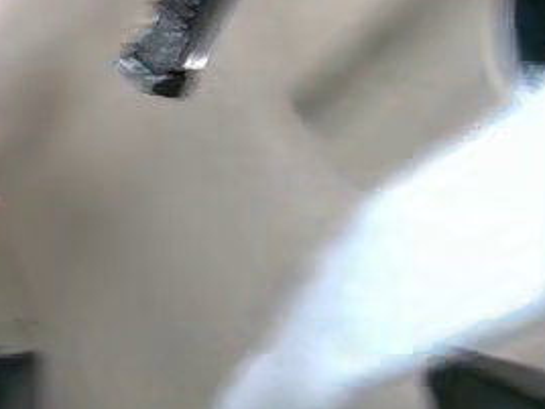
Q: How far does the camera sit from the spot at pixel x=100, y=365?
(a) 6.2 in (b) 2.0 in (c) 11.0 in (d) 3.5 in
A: a
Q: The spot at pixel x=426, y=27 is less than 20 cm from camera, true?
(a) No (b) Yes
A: b
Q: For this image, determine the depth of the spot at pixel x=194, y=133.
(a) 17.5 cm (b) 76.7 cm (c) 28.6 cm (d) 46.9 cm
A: a
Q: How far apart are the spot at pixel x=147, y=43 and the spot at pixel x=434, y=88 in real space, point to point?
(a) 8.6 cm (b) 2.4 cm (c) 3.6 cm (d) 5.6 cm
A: d
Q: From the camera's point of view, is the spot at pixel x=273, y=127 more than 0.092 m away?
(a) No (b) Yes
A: b
